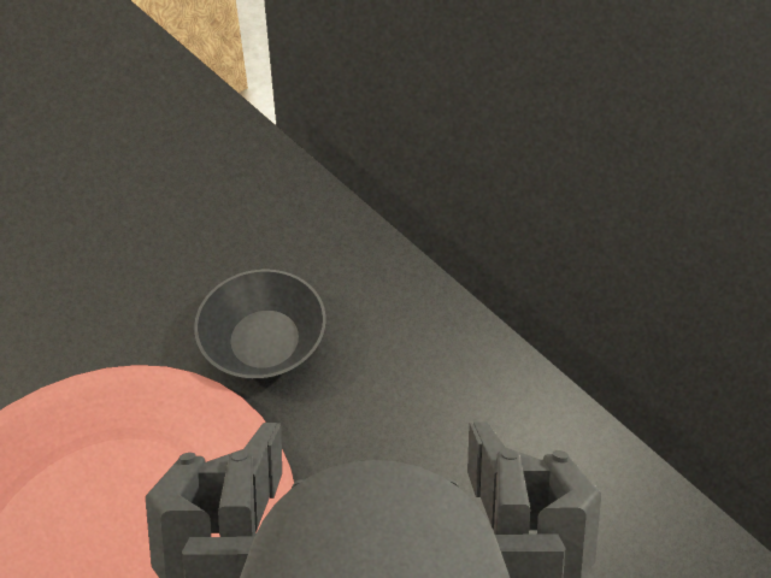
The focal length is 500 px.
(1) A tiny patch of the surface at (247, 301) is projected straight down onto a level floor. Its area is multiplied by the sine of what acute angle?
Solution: approx. 38°
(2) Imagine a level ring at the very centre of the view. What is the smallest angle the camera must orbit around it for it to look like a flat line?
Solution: approx. 54°
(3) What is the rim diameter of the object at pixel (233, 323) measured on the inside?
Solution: approx. 10.4 cm
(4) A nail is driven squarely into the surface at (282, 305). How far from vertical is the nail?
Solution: approx. 51°
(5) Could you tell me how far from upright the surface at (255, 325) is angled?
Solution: approx. 90°
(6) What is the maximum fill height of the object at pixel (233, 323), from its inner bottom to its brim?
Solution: approx. 3.1 cm
